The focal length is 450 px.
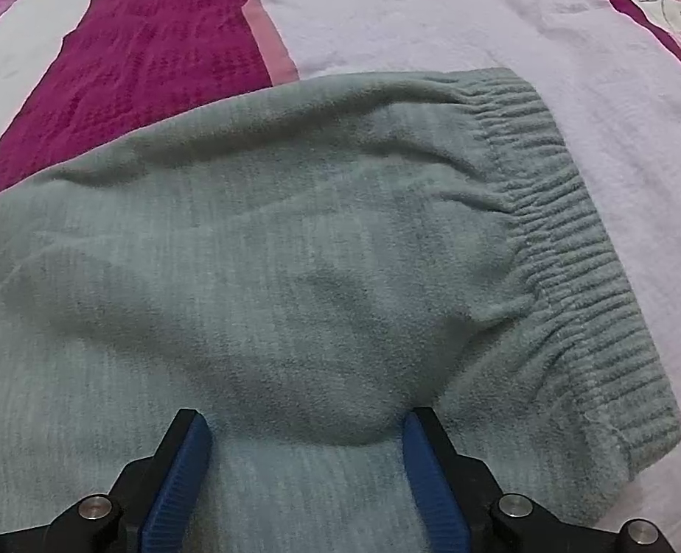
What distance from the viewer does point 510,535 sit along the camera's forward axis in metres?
0.066

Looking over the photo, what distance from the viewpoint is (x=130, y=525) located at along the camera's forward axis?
6.4 cm

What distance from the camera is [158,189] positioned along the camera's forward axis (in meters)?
0.143

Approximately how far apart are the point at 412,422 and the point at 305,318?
3.7 cm

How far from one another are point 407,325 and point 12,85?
1.251 feet

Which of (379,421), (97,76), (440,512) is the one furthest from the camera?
(97,76)

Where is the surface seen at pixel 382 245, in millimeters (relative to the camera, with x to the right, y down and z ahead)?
(11, -8, 117)

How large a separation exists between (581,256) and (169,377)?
11.2cm

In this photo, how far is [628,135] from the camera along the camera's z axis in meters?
0.142

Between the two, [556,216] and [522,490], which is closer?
[522,490]

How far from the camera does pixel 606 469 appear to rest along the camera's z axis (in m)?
0.082

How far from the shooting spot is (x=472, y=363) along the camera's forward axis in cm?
10.2

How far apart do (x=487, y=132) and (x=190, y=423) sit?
112 mm

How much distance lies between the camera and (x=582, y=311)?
0.099 meters

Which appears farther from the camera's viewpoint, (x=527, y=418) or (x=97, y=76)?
(x=97, y=76)

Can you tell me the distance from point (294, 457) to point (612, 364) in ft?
0.259

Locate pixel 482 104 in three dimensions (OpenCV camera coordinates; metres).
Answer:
(0.044, -0.052, 0.127)

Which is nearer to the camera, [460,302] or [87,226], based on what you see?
[460,302]

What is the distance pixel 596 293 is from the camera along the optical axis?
99 millimetres

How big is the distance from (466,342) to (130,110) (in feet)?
0.632

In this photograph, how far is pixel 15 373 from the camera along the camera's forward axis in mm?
119

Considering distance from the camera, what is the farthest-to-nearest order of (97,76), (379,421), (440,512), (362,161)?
1. (97,76)
2. (362,161)
3. (379,421)
4. (440,512)

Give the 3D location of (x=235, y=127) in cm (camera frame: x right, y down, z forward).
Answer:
(-3.4, -5.0, 14.3)
